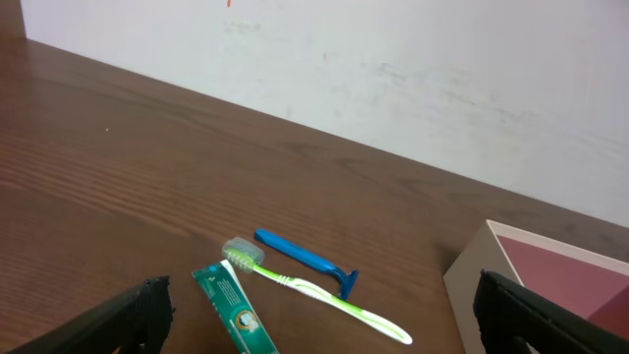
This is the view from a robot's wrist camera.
(1) With 12 o'clock as straight ahead, which is closer to the direction of the green toothpaste tube for a viewer at the camera looking where it looks: 9 o'clock or 3 o'clock?
Solution: 9 o'clock.
(2) A person stands in front of the camera, facing it. Which of their hands, left or right, is farther from the green toothpaste tube?
Solution: Left.
